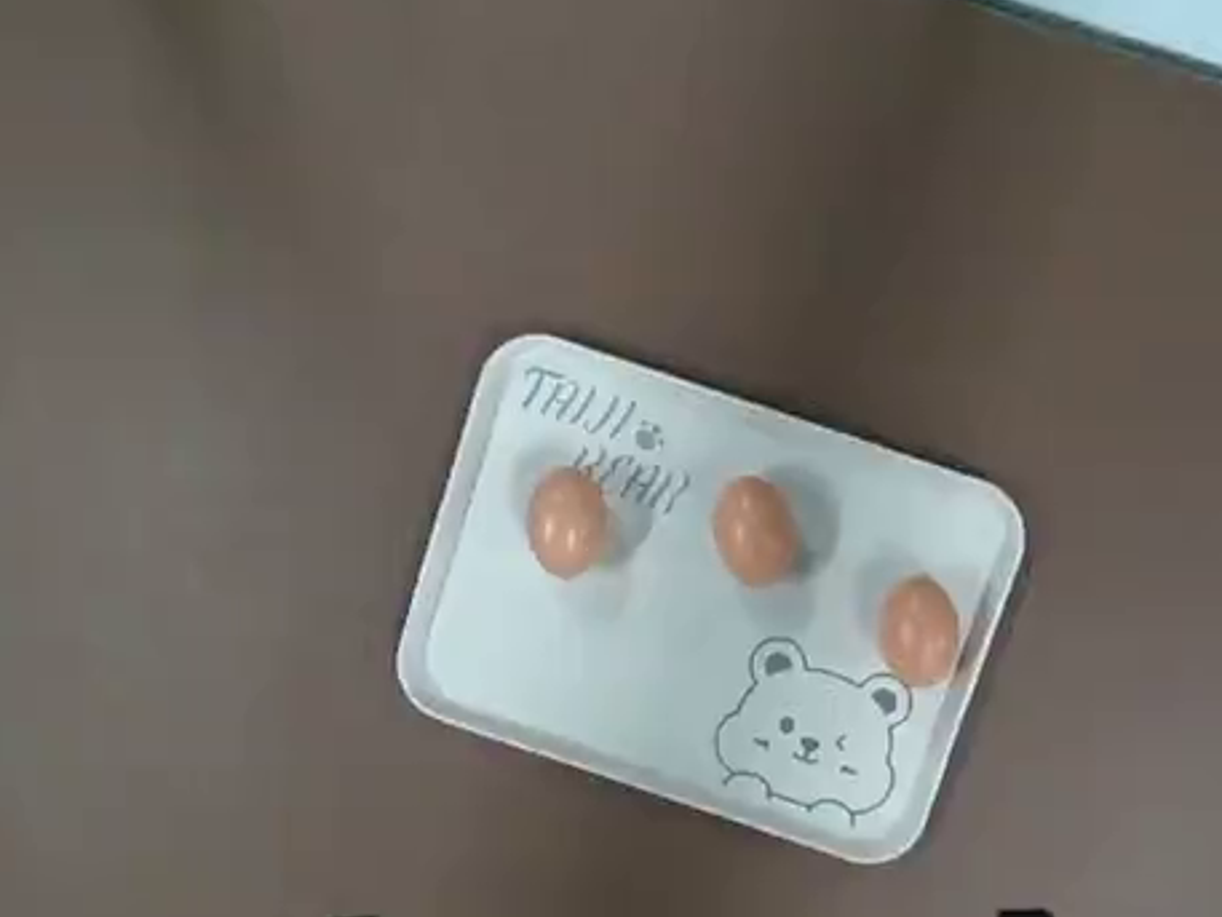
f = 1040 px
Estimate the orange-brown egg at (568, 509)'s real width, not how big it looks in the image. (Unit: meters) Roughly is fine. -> 0.04 m
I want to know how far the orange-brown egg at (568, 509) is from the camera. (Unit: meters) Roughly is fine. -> 0.54 m
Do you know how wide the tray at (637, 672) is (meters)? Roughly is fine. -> 0.31 m
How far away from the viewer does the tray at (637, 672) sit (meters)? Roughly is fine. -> 0.58 m
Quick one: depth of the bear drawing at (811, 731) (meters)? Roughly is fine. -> 0.58 m
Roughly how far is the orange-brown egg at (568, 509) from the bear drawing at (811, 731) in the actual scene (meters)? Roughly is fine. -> 0.18 m
